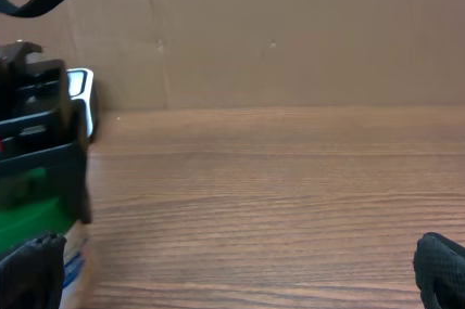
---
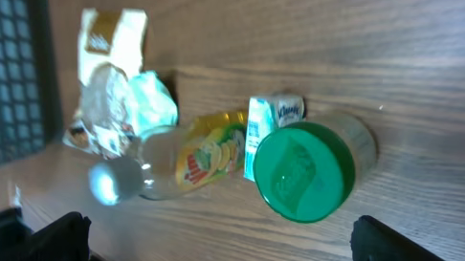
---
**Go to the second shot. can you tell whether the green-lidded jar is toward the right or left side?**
Right.

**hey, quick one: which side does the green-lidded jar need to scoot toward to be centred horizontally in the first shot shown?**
Right.

